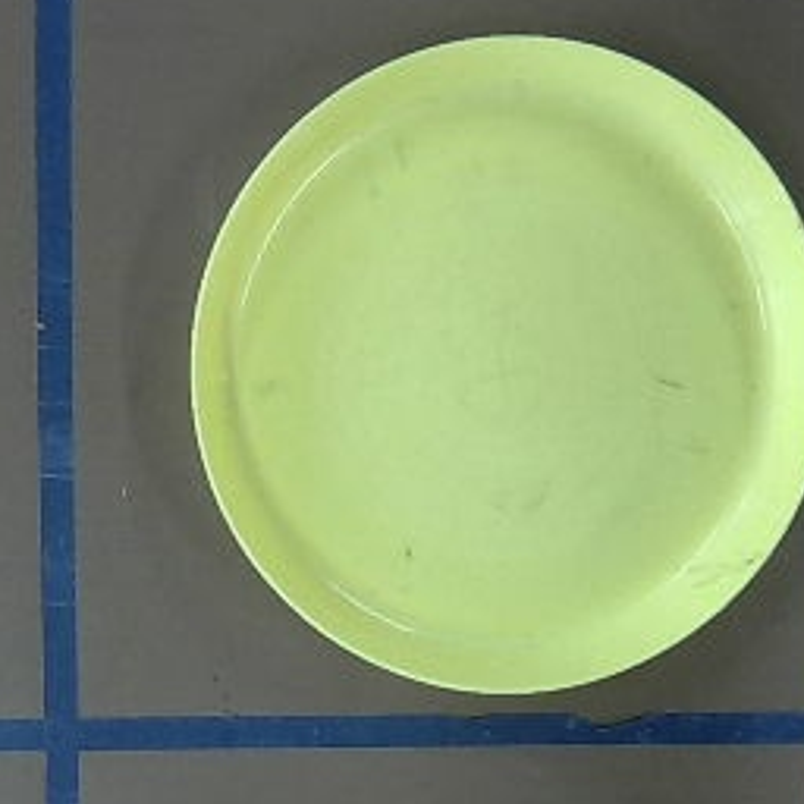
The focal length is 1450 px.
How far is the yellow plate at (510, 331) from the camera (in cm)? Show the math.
Physical span ≈ 18.8 cm
Edge pixels: (510, 39), (510, 692)
Apparent span = 692 - 39 = 653 px
Distance = focal length × physical span / apparent span = 1450 × 18.8 / 653 = 41.7 cm
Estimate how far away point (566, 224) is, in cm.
42.7
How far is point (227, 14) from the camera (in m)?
0.41
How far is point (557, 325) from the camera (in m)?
0.43
